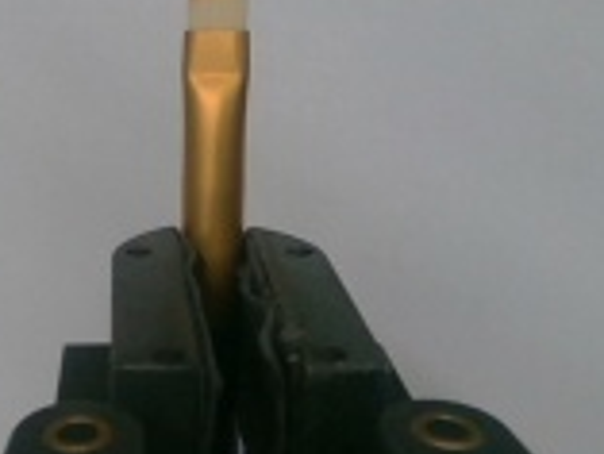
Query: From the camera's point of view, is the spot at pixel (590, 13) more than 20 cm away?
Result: yes
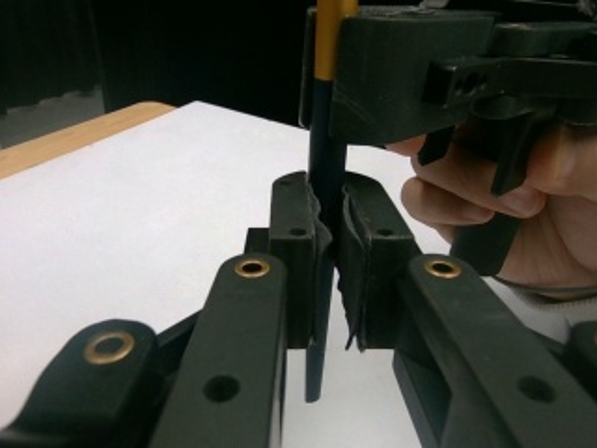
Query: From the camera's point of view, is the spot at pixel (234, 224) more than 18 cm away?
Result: yes
